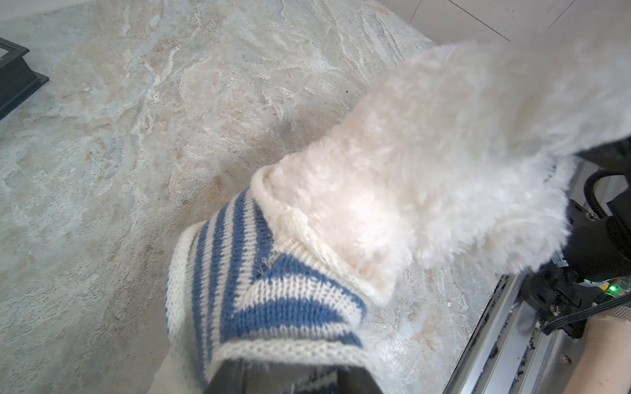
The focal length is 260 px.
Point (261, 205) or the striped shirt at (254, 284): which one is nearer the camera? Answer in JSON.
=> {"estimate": "striped shirt at (254, 284)"}
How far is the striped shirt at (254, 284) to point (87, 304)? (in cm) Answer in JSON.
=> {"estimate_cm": 23.2}
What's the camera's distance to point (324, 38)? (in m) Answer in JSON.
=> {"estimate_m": 0.503}
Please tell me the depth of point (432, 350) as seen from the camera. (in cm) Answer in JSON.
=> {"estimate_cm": 28.0}
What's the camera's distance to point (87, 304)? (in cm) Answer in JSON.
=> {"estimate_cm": 21.2}
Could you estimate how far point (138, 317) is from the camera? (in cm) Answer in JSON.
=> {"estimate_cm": 21.9}
